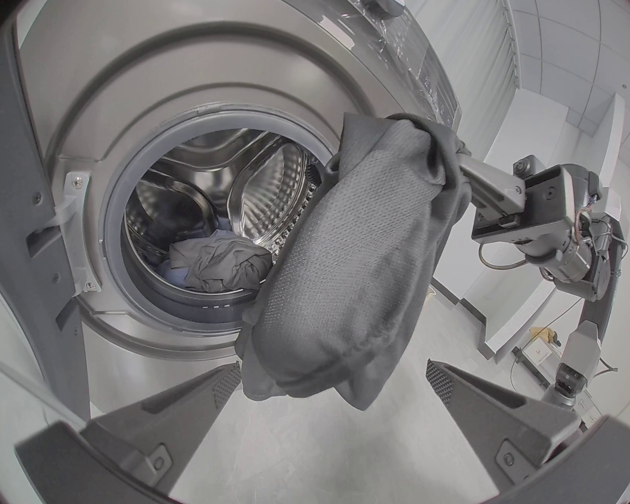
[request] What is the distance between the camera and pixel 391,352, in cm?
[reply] 13
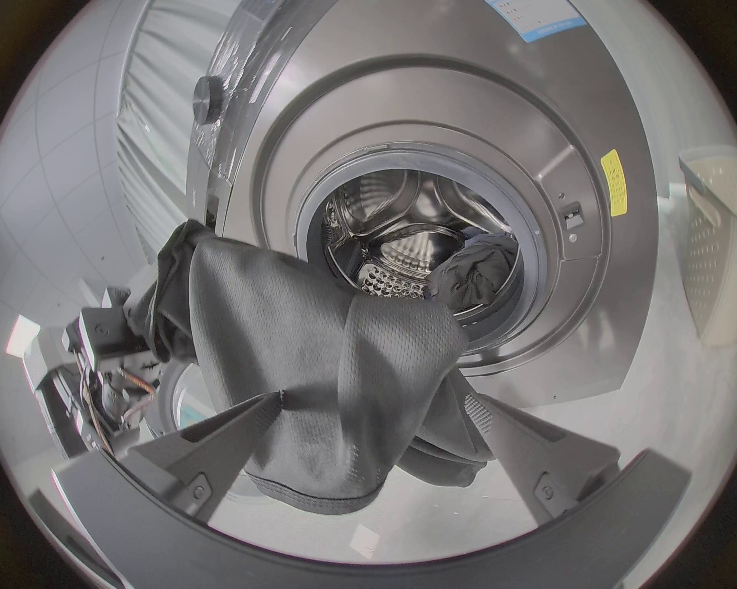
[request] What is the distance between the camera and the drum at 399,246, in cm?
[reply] 58
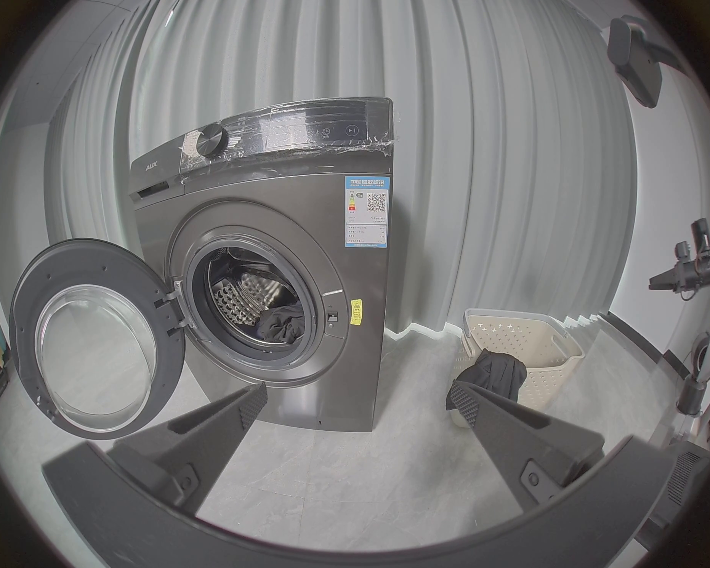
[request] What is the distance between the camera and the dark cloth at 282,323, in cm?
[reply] 51
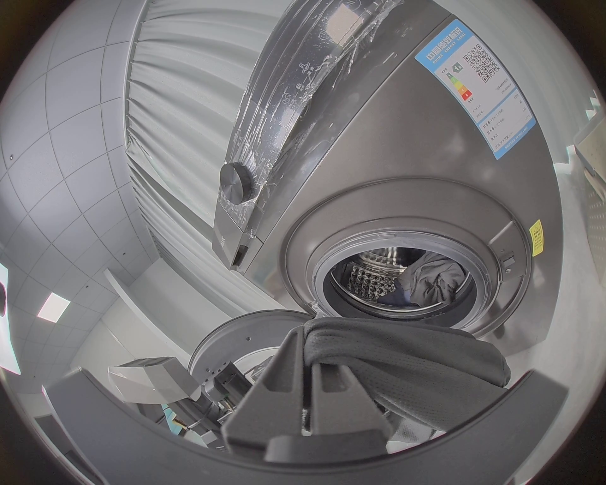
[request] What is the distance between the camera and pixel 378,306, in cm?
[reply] 41
